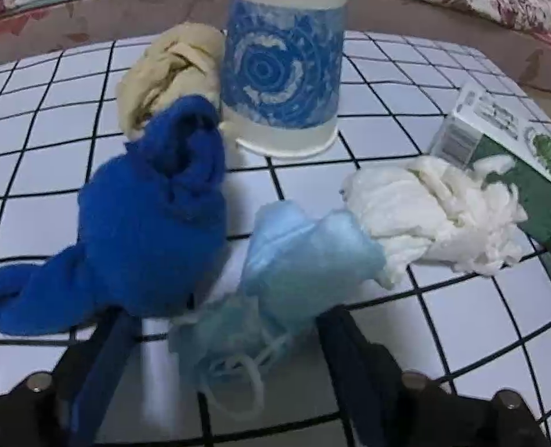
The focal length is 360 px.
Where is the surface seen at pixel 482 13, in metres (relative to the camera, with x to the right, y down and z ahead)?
(0.297, -0.281, 0.362)

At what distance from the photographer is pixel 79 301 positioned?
0.328 ft

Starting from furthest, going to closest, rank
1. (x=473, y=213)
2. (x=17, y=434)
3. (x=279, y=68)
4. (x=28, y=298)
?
(x=279, y=68) → (x=473, y=213) → (x=28, y=298) → (x=17, y=434)

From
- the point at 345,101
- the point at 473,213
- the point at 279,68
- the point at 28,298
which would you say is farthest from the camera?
the point at 345,101

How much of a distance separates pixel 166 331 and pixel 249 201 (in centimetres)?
6.8

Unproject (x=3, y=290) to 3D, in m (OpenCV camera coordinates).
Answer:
(-0.093, 0.024, 0.095)

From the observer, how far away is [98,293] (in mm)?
97

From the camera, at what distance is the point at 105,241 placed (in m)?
0.091

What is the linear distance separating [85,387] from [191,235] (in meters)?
0.051

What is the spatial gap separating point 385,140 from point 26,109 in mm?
229

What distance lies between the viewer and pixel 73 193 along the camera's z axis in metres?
0.147

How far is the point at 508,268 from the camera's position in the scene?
5.90 inches

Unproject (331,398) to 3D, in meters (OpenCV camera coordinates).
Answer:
(0.020, 0.059, 0.109)

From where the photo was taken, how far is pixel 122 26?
0.930 feet

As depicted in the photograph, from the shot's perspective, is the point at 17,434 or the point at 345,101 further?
the point at 345,101

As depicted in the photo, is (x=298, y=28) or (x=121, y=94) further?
(x=121, y=94)

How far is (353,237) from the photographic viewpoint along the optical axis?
0.333 ft

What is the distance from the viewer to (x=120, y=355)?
94 millimetres

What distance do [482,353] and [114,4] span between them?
380 mm

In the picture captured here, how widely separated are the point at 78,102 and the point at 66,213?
0.311ft

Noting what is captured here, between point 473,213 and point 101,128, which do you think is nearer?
point 473,213

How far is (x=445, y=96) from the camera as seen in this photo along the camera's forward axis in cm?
24.3

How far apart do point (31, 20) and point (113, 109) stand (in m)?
0.195
